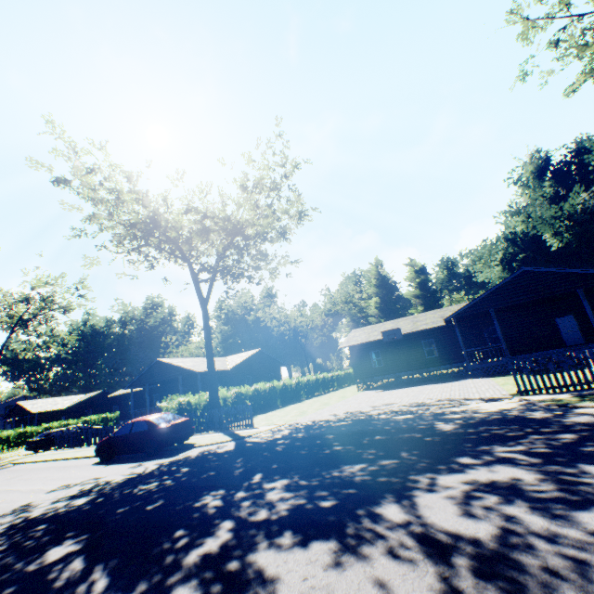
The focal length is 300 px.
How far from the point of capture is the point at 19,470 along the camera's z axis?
53.8 feet

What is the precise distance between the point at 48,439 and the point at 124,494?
26.8m

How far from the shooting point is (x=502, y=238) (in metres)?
36.6

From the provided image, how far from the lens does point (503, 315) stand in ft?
81.8

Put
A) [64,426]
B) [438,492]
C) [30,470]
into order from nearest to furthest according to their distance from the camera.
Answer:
[438,492] → [30,470] → [64,426]

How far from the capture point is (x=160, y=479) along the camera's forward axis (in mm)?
8461

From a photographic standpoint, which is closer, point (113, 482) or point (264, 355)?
point (113, 482)

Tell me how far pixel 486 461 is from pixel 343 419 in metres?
8.56

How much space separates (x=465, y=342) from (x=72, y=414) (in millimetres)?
60895

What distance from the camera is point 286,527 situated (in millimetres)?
4328

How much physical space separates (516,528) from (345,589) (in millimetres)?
2058

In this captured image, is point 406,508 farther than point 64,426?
No

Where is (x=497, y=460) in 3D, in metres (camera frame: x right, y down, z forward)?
(3.61, 2.96, 5.36)

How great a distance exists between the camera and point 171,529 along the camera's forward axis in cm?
499

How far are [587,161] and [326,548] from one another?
139 feet

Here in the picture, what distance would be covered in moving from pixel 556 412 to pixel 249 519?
828cm

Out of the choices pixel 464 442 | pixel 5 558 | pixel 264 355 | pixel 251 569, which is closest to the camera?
pixel 251 569

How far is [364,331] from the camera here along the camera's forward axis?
108 feet

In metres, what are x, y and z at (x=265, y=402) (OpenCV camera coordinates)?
(-2.95, 10.00, 28.19)

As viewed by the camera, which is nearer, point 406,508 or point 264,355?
point 406,508

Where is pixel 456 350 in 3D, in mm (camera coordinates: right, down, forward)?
(14001, 4694, 26125)

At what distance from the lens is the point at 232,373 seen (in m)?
32.7

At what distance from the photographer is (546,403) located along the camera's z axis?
8.83 meters
